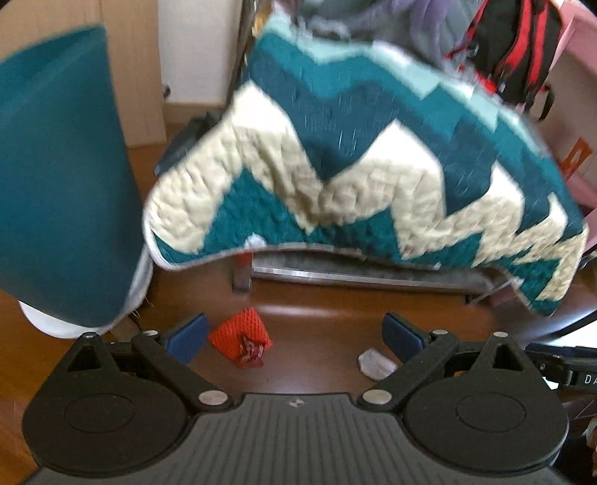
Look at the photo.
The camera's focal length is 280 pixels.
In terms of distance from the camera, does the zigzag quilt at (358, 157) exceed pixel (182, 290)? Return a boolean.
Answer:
False
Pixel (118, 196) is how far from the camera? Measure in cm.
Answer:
25.0 centimeters
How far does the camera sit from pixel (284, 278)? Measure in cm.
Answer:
48.9 centimeters
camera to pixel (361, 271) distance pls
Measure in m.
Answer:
0.503 meters
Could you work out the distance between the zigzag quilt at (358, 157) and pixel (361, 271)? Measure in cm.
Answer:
31.3 centimeters
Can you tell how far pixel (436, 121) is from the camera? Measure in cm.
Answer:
28.0 centimeters
